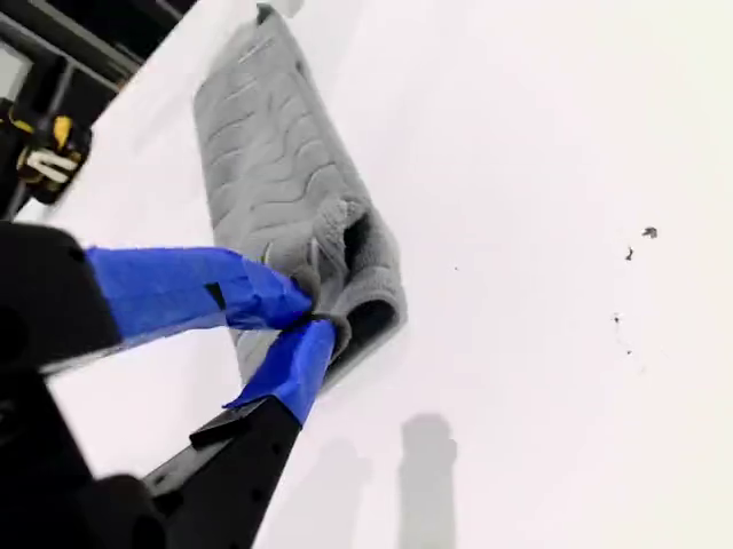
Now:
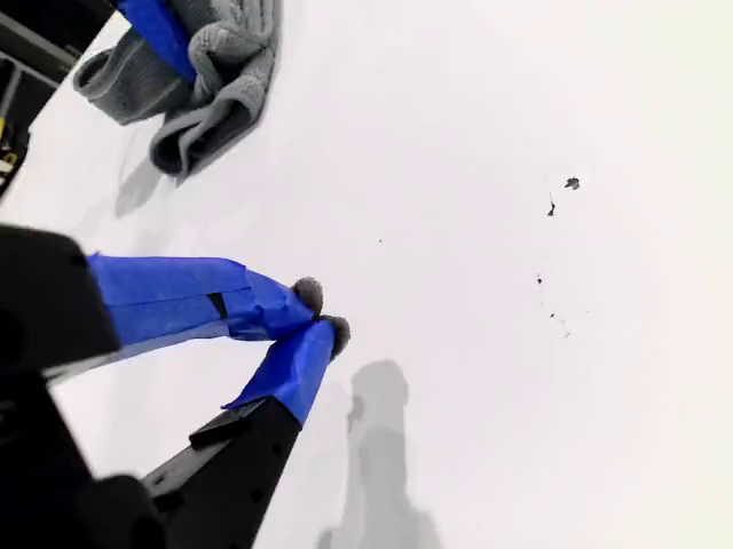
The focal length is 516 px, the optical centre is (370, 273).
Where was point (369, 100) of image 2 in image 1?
[442, 132]
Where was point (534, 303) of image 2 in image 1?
[609, 341]
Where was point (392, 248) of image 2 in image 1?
[466, 276]
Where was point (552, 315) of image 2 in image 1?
[629, 352]
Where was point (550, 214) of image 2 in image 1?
[627, 258]
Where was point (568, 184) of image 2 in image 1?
[646, 233]
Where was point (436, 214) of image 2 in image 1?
[512, 248]
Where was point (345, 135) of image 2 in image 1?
[418, 164]
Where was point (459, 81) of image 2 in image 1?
[536, 122]
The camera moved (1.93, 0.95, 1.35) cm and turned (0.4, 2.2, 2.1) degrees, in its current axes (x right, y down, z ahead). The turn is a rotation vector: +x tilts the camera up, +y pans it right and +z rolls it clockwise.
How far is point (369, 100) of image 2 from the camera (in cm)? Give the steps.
Match in image 1: (442, 132)
Lens distortion: small
With the camera's turn undone = (442, 132) rotated by (-0.4, -2.2, -2.1) degrees = (417, 134)
Disparity in x = 417 − 369 = 48 px
Pixels from centre = 417 − 370 = 47 px
Depth = (focal length × move right − pixels from centre × move ahead) ÷ disparity = (516 × 1.93 − 47 × 1.35) ÷ 48 = (995.88 − 63.45) ÷ 48 = 932.43 ÷ 48 = 19.4 cm
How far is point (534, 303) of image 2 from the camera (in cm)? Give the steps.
Match in image 1: (609, 341)
Lens distortion: small
With the camera's turn undone = (609, 341) rotated by (-0.4, -2.2, -2.1) degrees = (588, 335)
Disparity in x = 588 − 534 = 54 px
Pixels from centre = 588 − 370 = 218 px
Depth = (focal length × move right − pixels from centre × move ahead) ÷ disparity = (516 × 1.93 − 218 × 1.35) ÷ 54 = (995.88 − 294.3) ÷ 54 = 701.58 ÷ 54 = 13.0 cm
